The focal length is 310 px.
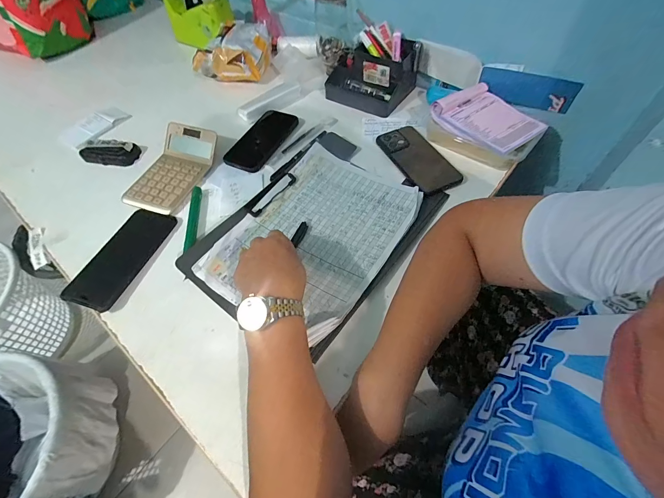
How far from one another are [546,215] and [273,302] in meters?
0.266

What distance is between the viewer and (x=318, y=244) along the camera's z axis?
44.5 centimetres

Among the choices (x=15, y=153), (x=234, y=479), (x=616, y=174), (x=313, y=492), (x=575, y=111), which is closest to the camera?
(x=313, y=492)

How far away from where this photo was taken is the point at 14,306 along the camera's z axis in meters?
0.922

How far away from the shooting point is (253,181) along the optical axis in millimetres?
533

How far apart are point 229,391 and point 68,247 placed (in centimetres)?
35.8

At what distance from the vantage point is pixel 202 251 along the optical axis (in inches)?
17.23

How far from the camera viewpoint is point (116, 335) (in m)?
0.397

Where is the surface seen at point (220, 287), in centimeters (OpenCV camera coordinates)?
(-14.9, 5.1, 41.3)

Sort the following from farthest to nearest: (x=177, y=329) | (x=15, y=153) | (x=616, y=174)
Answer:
(x=15, y=153) → (x=616, y=174) → (x=177, y=329)

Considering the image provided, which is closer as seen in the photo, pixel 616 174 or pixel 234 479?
pixel 234 479

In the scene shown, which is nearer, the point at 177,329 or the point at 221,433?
the point at 221,433

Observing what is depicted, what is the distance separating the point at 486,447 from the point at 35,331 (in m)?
1.230

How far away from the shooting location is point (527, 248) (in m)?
0.302

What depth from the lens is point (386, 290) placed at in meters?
0.399

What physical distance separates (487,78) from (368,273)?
1.341 ft

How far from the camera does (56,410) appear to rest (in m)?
0.703

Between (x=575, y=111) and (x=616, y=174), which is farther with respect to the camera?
(x=575, y=111)

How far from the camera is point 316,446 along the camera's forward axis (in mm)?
266

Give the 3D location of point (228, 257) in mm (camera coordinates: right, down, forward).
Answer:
(-144, 12, 433)

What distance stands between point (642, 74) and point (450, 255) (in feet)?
1.403

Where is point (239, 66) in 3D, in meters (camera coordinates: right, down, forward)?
(-0.197, -0.386, 0.658)

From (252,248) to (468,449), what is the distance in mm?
294
